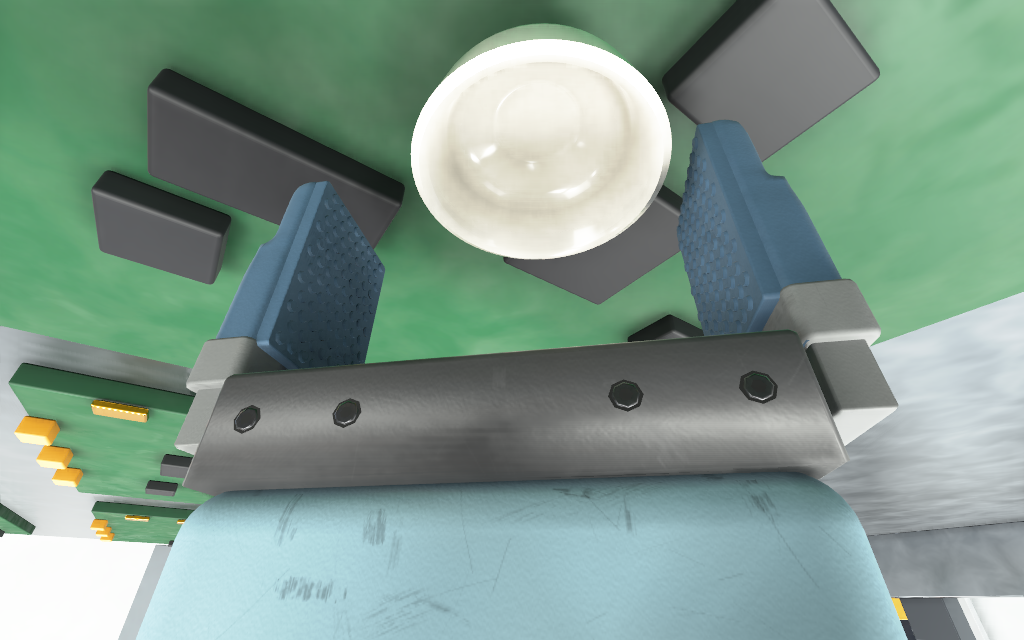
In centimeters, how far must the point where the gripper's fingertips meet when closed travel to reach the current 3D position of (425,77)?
4.6

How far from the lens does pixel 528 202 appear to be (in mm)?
130

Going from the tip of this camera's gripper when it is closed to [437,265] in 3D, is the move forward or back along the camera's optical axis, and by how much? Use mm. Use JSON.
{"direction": "forward", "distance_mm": 72}

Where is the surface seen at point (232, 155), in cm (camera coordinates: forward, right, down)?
(13.7, -8.7, -5.1)

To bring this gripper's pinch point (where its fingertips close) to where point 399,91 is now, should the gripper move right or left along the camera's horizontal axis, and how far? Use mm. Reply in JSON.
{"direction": "left", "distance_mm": 34}

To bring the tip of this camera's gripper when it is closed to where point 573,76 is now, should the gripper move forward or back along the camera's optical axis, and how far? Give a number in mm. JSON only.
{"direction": "back", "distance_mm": 24}

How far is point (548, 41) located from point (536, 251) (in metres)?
0.056

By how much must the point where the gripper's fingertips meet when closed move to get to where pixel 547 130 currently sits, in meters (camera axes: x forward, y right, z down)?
(-0.010, 0.009, -0.018)

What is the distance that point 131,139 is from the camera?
5.75 inches

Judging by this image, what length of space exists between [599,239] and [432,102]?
56 mm

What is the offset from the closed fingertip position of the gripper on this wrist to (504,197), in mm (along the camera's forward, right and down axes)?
(1, -3, -4)

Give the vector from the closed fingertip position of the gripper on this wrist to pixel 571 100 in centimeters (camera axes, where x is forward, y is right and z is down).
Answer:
(-1.7, 1.5, -2.3)

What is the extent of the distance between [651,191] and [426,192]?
55 mm

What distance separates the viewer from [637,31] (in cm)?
11.8

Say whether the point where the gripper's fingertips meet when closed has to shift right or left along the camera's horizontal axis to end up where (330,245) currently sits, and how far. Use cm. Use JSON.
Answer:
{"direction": "left", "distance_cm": 4.9}

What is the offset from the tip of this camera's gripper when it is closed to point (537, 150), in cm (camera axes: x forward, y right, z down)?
(-0.5, 0.7, -1.5)

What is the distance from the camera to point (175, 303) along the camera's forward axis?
22.6cm

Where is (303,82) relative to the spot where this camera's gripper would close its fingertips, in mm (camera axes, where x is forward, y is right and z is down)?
(2, -62, -38)

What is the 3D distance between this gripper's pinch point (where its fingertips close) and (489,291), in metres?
0.091

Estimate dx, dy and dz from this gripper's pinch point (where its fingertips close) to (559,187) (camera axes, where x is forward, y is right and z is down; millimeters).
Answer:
(1, 13, -6)
